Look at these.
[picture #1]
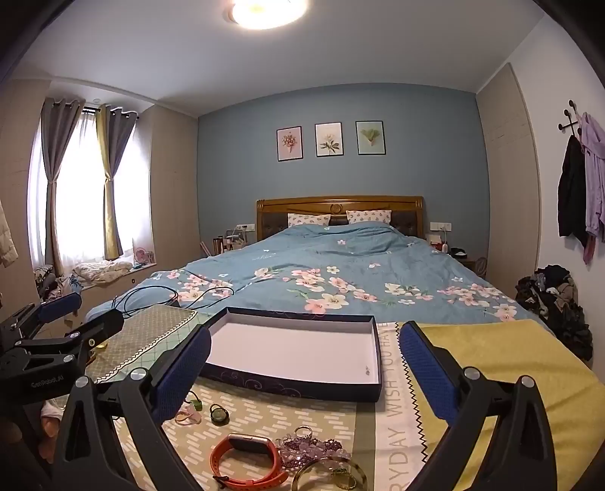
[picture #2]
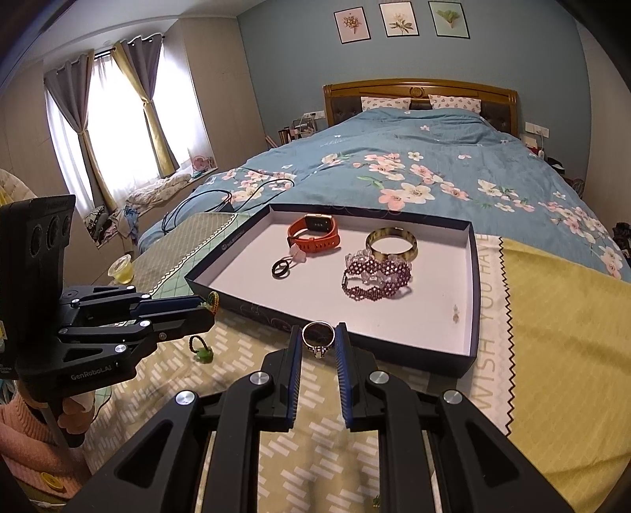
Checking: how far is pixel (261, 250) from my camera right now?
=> It's 1.1 ft away.
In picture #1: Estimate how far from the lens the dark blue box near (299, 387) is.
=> 0.8 ft.
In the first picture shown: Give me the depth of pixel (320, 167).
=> Looks like 7.7 ft.
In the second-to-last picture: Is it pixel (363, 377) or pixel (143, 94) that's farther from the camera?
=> Pixel (143, 94) is the farther one.
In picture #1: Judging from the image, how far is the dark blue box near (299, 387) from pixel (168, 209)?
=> About 9.0 ft.
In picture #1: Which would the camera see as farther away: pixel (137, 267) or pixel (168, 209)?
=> Looks like pixel (168, 209).
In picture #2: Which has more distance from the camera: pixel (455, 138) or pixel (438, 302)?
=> I'd go with pixel (455, 138).
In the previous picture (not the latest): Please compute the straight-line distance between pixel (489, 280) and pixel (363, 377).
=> Best guess: 8.5 ft.
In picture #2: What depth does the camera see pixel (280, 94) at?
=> 7.1 ft from the camera.
